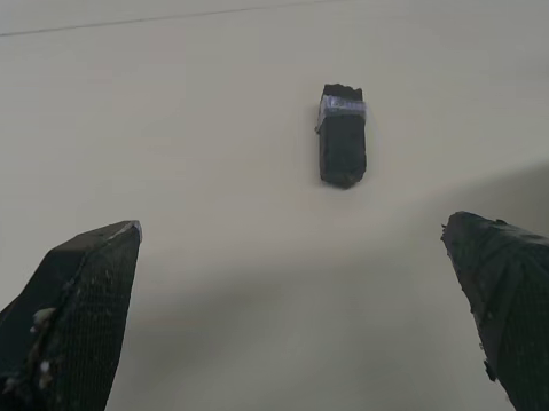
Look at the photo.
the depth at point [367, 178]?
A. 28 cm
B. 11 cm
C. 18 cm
C.
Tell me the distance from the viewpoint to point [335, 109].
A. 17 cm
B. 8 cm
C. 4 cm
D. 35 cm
A.
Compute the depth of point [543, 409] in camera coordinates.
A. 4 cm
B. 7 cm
B.
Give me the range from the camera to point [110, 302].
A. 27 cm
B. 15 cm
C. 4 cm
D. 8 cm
D.
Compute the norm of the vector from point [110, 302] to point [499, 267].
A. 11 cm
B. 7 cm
B.
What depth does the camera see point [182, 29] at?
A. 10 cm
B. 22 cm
B.
